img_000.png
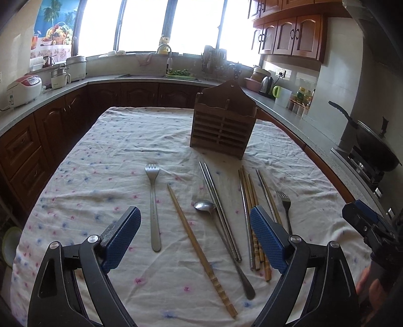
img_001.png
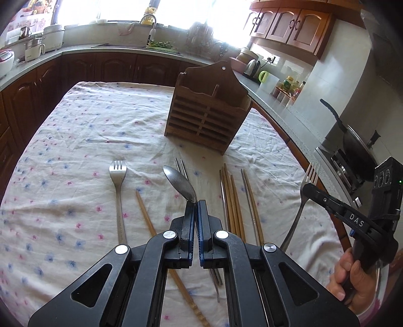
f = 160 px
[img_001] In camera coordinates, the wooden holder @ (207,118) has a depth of 11.6 inches.
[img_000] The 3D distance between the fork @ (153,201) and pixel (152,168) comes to 2.8 inches.
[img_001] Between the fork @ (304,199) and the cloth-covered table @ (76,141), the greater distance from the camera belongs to the cloth-covered table.
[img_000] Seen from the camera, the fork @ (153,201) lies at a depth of 9.6 inches.
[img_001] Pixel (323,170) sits 15.6 inches from the camera.
